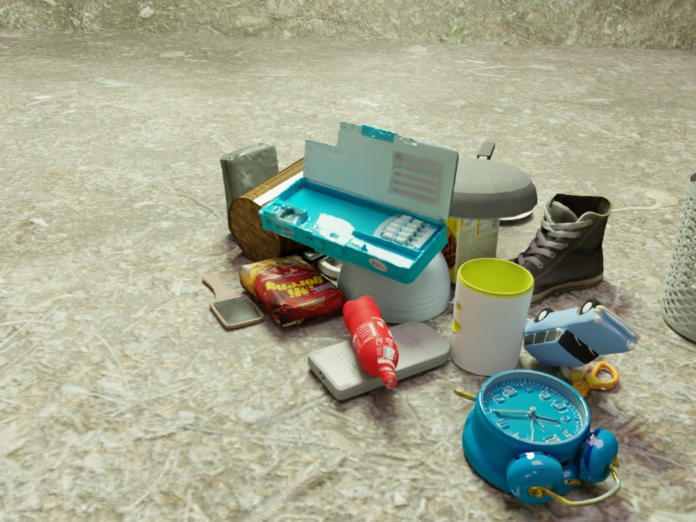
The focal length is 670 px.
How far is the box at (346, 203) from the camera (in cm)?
81.9
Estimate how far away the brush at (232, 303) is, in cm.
82.9
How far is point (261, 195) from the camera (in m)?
0.89
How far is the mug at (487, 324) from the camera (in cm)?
73.6
